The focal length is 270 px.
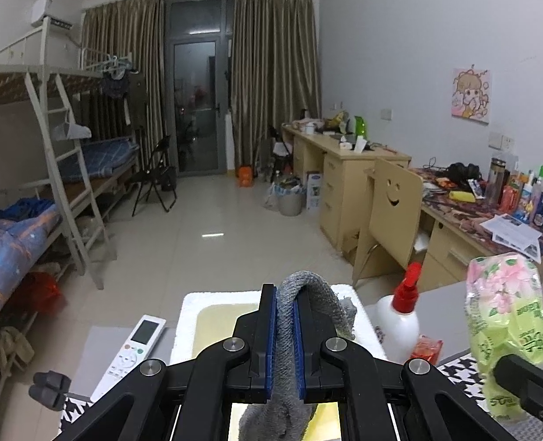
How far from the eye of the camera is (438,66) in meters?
1.271

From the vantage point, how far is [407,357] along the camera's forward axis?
0.844 ft

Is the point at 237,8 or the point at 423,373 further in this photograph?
the point at 237,8

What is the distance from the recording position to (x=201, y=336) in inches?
8.83

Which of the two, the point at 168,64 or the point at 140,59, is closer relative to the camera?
the point at 140,59

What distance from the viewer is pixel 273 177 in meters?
3.060

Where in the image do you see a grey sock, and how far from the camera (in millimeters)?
(281,420), 96 millimeters

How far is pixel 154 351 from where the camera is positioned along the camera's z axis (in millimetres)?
360

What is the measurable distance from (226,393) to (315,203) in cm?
257.1

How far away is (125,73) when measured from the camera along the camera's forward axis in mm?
2140

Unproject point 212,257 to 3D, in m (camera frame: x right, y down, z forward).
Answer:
(-0.430, 0.271, 1.934)

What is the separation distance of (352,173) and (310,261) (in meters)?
0.684

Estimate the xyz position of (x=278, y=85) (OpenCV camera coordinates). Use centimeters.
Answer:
(7.9, -179.8, 328.6)

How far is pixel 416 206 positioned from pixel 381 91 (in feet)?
5.009

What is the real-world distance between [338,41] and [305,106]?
1.043 m

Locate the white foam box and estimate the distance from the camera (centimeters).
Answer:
(189,311), 23.9 centimeters

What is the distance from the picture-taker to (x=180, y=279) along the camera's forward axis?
169.9 centimetres

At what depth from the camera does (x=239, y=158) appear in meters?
3.563

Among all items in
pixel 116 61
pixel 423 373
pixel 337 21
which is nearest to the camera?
pixel 423 373
